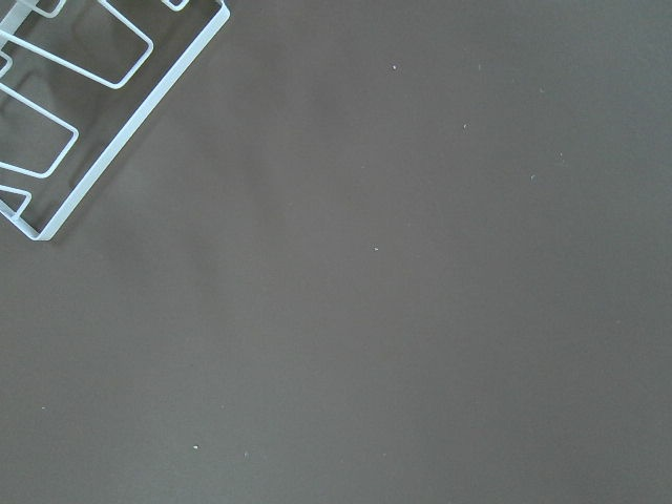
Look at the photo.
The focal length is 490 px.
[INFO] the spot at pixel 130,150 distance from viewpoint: 37.3 cm
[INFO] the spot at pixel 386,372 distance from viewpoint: 35.8 cm
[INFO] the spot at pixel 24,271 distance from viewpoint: 38.1 cm
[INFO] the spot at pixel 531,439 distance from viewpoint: 35.0 cm
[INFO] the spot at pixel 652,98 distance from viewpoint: 34.1 cm
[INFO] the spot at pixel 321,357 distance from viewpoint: 36.2 cm
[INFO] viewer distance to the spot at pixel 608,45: 34.3 cm
